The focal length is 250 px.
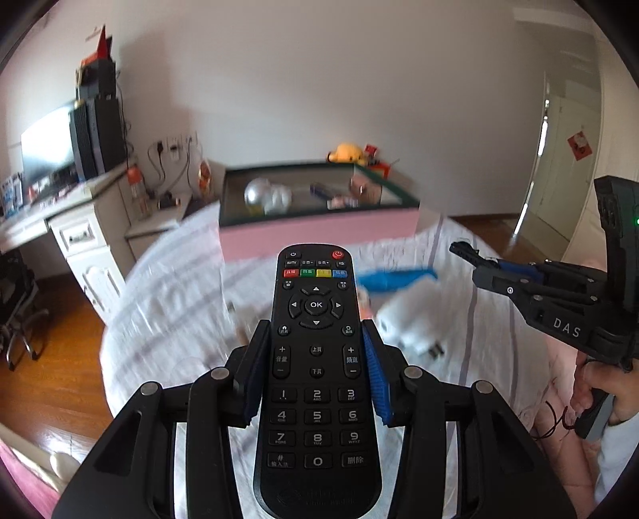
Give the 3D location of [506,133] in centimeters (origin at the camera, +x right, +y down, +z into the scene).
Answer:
(189.1, -126.8, 160.0)

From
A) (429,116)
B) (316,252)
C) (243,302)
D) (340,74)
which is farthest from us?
(429,116)

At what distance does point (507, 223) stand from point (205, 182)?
3.120 m

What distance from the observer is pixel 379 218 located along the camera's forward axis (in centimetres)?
32.3

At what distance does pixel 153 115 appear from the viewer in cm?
92.1

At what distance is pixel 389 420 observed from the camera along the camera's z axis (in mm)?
63

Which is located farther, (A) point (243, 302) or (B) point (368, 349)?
(A) point (243, 302)

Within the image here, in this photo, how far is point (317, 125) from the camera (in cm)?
125.2

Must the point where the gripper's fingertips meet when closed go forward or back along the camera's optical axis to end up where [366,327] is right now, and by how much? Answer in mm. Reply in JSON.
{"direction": "back", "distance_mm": 23}

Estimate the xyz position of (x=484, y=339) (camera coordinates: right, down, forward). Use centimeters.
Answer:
(17.4, 7.8, 19.9)

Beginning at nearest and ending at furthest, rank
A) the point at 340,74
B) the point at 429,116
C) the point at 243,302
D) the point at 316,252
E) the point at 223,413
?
the point at 223,413 < the point at 316,252 < the point at 243,302 < the point at 340,74 < the point at 429,116

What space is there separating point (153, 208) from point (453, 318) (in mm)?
1335

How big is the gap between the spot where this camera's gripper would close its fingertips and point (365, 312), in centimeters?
9.5

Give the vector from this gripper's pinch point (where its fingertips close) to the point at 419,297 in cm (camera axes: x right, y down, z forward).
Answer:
(8.9, -0.5, 6.2)

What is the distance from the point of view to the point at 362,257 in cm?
31.1

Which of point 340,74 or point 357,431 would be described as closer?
point 357,431

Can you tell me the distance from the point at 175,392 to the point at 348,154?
4.358ft

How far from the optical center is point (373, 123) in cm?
132.3

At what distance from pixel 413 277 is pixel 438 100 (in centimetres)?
175.4

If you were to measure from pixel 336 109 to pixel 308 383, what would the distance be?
147.4 cm

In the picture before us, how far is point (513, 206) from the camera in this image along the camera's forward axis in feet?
7.360

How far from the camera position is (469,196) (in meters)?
1.914

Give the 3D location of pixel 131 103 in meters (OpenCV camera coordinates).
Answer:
(-0.971, -0.849, 0.825)

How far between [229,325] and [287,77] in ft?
4.387

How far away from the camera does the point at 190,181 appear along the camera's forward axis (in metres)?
1.216

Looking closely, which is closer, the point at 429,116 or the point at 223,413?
the point at 223,413

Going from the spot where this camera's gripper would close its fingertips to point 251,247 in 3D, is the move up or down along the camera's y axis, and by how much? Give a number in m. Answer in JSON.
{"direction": "up", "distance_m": 0.053}
